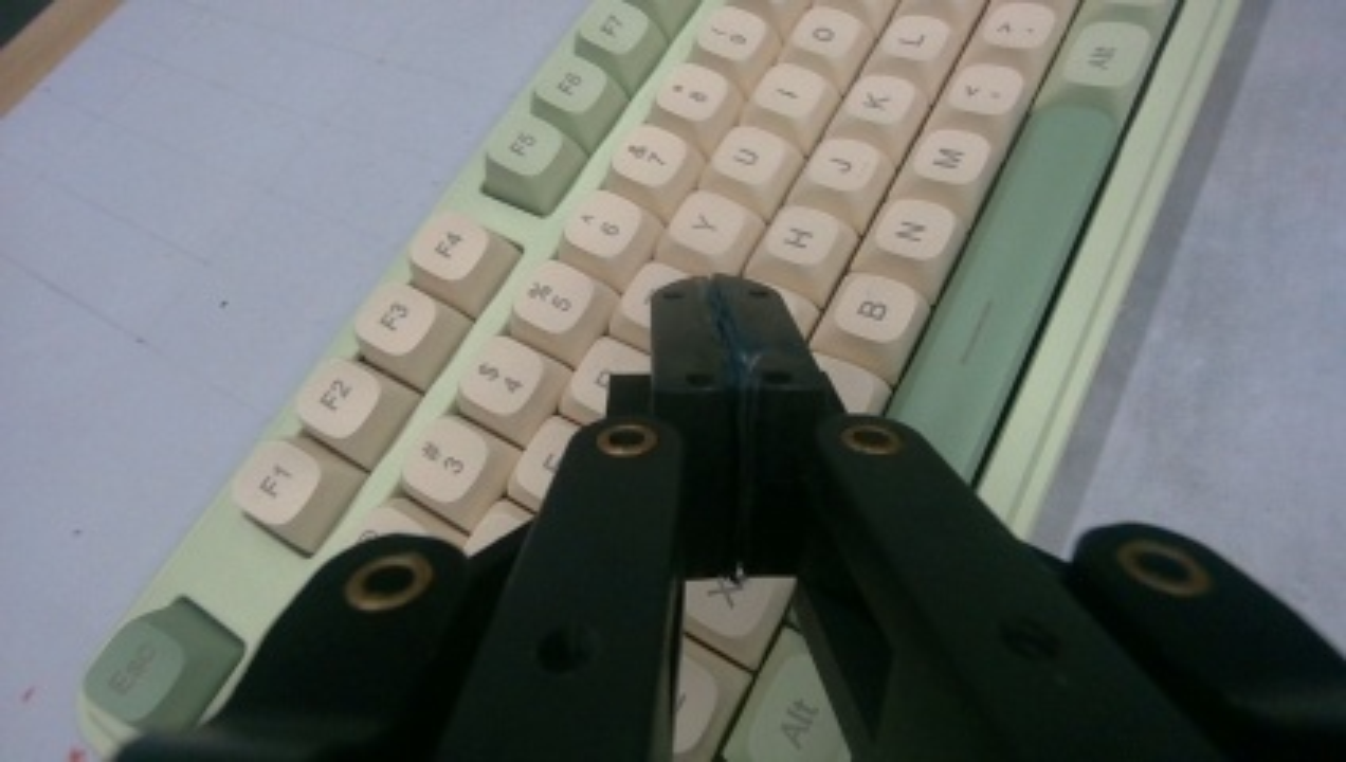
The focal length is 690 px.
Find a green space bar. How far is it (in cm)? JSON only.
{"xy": [950, 398], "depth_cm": 11.9}
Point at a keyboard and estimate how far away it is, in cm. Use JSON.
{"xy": [893, 157], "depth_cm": 14.3}
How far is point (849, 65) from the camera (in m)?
0.153
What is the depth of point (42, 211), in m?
0.244
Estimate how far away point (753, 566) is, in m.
0.089
